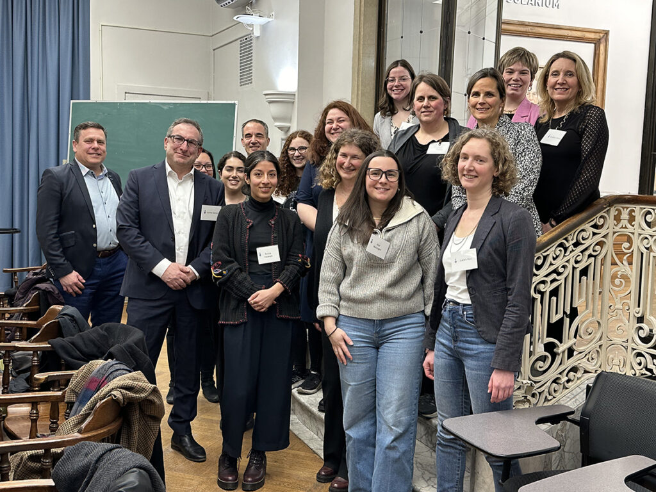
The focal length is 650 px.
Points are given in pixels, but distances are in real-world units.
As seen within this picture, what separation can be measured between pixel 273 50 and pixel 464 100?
2.20 m

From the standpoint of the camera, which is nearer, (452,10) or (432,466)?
(432,466)

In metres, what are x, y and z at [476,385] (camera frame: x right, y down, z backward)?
(0.51, 0.48, -2.23)

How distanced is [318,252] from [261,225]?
306 millimetres

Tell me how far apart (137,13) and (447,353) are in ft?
22.0

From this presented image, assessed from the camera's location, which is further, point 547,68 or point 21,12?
point 21,12

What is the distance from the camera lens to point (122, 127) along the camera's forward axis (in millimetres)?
6621

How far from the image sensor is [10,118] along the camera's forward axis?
7285mm

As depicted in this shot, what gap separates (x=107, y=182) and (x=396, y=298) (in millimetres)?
2482

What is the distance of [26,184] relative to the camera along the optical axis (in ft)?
24.3

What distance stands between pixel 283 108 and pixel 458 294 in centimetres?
387

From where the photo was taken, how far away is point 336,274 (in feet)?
8.47

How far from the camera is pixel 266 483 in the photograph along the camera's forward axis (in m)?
3.07

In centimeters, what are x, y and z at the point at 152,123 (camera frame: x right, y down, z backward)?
(-179, -125, -661)

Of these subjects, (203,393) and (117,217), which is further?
(203,393)

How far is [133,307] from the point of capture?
327 centimetres

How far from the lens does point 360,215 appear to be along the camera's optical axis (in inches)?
99.0

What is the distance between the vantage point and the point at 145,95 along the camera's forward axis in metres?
7.73

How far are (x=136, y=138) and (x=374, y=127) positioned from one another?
364cm

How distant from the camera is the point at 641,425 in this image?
6.45 feet

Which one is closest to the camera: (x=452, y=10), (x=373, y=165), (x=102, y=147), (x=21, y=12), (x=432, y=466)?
(x=373, y=165)

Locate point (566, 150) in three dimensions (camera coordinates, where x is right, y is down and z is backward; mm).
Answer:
(1070, -430, -2904)

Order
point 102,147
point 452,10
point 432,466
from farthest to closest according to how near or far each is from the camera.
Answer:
point 452,10 → point 102,147 → point 432,466
